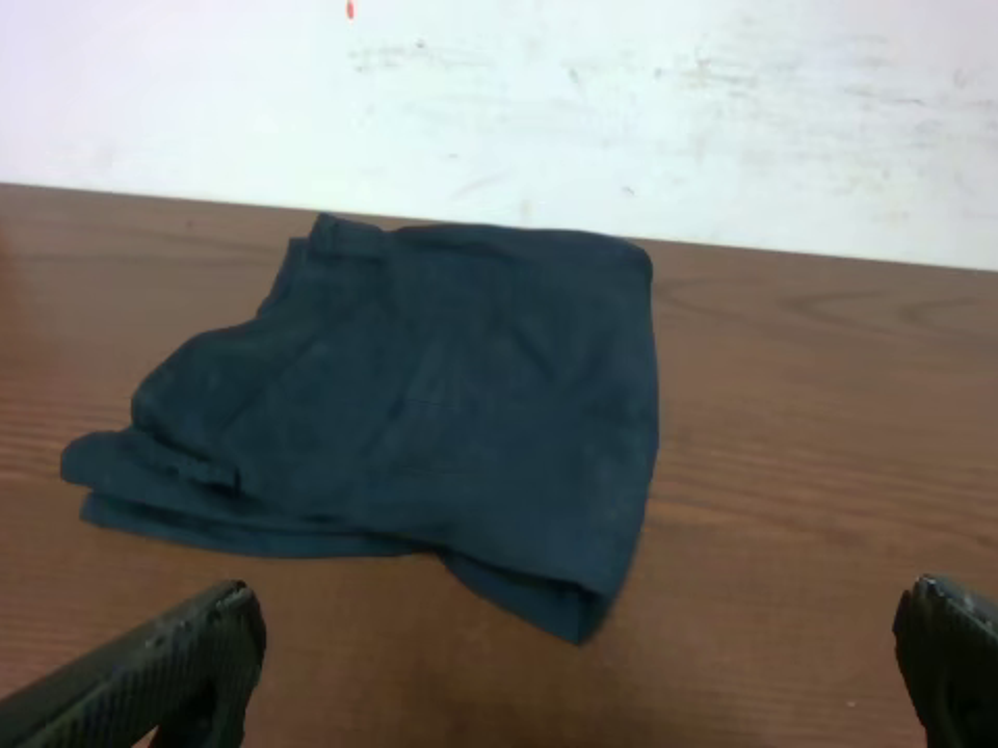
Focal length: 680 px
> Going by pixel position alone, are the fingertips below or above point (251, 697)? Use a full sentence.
In the picture, the fingertips are above point (251, 697).
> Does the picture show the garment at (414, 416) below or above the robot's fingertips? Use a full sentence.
The garment at (414, 416) appears above the robot's fingertips in the picture.
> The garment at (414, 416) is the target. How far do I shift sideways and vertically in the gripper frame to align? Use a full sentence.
The sideways and vertical offset from the gripper's axis to the garment at (414, 416) is 8.3 centimeters left and 9.2 centimeters down.
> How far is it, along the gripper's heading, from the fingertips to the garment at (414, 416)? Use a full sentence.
Moving straight along its axis, the tool tip reaches the level of the garment at (414, 416) after 21.8 centimeters.
